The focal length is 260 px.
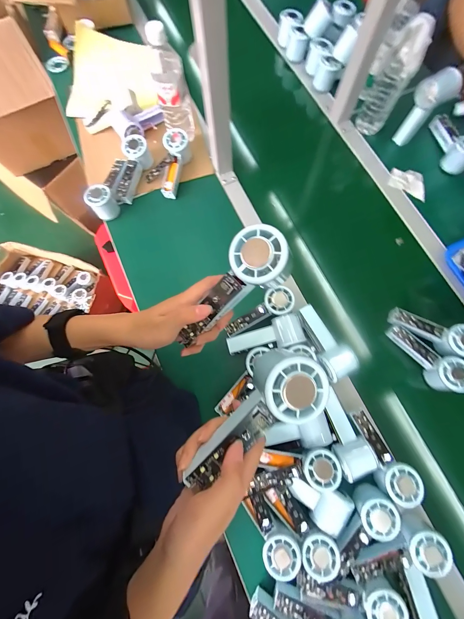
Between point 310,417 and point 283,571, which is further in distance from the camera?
point 283,571

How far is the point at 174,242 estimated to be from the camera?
746 millimetres

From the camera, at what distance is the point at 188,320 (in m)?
0.263

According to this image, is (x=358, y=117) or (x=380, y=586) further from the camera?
(x=358, y=117)

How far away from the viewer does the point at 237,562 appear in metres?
0.489

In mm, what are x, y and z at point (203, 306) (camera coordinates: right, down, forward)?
(-29, -3, 267)

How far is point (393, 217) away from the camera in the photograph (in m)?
0.672

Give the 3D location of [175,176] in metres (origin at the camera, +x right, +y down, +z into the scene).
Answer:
(-0.133, -0.313, 0.602)

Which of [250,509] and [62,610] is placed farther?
[250,509]

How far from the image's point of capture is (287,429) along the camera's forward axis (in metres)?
0.469

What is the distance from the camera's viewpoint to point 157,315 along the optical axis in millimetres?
273

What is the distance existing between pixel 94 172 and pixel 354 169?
76.4cm

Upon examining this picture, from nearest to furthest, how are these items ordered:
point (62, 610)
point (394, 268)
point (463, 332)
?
point (62, 610), point (463, 332), point (394, 268)

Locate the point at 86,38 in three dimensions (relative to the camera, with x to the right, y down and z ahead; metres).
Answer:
(-0.408, -0.759, 0.707)

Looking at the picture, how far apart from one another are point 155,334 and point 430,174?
0.782 meters

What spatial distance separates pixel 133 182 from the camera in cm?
60.4

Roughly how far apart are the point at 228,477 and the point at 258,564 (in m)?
0.422

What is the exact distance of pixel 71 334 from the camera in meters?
0.298

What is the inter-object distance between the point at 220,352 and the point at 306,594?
1.341 feet

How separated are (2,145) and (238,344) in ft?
3.429

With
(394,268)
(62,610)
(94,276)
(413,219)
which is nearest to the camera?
(62,610)

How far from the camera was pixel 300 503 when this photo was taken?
44.9 cm

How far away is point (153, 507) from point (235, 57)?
3.711 ft
